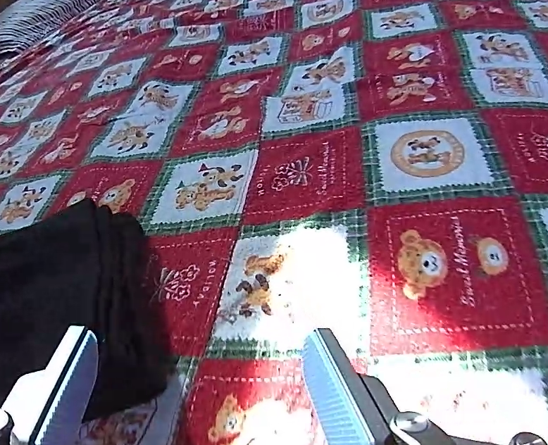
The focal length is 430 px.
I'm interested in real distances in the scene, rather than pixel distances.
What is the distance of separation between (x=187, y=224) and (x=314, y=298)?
0.379 ft

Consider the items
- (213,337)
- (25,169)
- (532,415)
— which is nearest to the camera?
(532,415)

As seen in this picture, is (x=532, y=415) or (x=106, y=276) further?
(x=106, y=276)

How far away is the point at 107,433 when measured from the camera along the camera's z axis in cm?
19.5

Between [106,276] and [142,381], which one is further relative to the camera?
[106,276]

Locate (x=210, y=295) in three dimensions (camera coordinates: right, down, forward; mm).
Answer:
(-36, 43, 248)

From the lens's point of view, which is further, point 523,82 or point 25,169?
point 25,169

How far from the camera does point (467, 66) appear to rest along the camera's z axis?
0.354 metres

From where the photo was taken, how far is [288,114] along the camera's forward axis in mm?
377

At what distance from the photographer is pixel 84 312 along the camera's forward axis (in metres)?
0.203

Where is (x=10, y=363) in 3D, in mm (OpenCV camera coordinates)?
(-150, 84, 208)

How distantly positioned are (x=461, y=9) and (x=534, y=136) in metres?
0.247

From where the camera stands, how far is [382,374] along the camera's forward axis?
0.186 meters

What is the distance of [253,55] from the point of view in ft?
1.621

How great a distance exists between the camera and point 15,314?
22.1 centimetres

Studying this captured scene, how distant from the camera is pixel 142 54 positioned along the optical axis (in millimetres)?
576

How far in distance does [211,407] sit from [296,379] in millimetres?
43

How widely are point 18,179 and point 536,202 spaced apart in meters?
0.474

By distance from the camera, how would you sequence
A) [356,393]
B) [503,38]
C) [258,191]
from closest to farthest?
[356,393] → [258,191] → [503,38]

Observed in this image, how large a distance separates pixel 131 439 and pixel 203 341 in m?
0.066

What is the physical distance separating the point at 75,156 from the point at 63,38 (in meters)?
0.665

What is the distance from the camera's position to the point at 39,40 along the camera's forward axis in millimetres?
980

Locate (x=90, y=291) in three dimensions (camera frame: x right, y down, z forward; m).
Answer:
(-0.097, 0.038, 0.214)
